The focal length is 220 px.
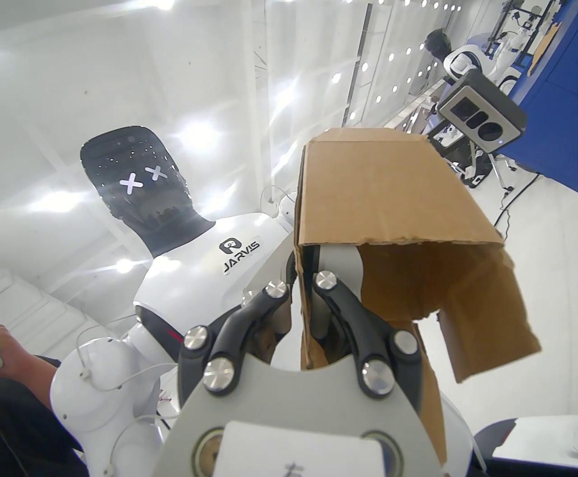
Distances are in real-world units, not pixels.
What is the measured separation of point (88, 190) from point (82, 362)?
178.75 inches

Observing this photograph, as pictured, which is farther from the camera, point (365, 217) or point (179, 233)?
point (179, 233)

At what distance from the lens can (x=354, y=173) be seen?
0.389 ft

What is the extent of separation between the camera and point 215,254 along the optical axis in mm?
343

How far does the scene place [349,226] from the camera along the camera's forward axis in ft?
0.304

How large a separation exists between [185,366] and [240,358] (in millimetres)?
19

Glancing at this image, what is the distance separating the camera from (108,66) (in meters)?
2.714

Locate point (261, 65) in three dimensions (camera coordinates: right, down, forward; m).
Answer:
(-0.635, -2.950, 3.789)

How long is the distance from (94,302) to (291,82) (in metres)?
6.095

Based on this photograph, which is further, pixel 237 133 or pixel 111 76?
pixel 237 133

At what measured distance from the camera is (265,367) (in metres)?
0.062

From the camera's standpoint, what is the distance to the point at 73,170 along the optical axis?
315.3 cm

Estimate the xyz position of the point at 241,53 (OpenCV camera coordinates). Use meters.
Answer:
(-0.929, -2.951, 3.500)

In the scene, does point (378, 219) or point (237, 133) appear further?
point (237, 133)

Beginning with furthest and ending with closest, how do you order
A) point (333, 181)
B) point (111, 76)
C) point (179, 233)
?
1. point (111, 76)
2. point (179, 233)
3. point (333, 181)

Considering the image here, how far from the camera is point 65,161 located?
3.022 meters

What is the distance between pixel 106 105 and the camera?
9.695 ft

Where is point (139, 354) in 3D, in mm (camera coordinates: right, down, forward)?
(-234, 183, 303)

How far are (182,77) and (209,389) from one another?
4.394 m

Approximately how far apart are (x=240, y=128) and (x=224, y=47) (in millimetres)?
1289

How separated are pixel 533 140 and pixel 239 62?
4159 mm

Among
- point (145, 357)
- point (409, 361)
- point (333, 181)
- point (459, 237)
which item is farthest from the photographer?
point (145, 357)

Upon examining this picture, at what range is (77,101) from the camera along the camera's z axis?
273.8cm
